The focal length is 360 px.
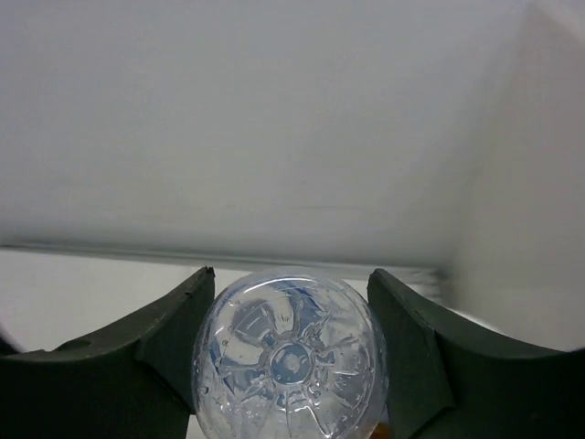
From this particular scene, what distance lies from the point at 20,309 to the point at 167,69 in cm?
62.5

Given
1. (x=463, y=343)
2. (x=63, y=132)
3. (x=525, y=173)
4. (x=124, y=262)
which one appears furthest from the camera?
(x=124, y=262)

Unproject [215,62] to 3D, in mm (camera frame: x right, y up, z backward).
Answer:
(-137, 263, -584)

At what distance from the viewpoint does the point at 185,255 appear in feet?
2.908

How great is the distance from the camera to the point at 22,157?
766 mm

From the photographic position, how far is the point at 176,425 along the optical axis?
0.097 metres

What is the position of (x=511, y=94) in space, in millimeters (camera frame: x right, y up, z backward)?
(304, 185, -509)

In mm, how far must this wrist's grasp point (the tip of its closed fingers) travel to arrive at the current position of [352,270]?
707

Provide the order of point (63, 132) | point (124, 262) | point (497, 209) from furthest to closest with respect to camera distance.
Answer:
point (124, 262) → point (63, 132) → point (497, 209)

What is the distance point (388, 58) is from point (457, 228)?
1.142ft

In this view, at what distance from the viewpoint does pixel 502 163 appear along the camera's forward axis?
0.523 metres

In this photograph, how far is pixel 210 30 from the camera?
1.811 ft

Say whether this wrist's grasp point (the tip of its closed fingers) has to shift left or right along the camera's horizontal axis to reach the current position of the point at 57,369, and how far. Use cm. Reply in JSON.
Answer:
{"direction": "left", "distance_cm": 3.1}

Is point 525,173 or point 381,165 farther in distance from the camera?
point 381,165

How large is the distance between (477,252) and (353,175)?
0.260 metres

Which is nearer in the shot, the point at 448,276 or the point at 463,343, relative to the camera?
the point at 463,343

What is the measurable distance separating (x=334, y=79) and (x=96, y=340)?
1.882 feet

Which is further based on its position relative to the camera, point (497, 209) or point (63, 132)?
point (63, 132)

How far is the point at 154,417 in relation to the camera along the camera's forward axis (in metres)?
0.082

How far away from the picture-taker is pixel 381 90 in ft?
1.909

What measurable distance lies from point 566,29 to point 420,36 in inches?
6.98

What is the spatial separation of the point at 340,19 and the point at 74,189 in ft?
2.231

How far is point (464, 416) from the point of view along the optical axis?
0.065 metres

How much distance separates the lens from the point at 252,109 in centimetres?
63.0

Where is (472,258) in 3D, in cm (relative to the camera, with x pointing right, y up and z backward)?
(30.1, -6.0, -62.4)

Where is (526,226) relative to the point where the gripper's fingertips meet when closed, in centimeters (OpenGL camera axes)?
(29.1, 1.9, -30.4)

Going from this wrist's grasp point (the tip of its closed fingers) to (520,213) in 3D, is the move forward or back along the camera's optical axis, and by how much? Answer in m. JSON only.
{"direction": "forward", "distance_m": 0.320}
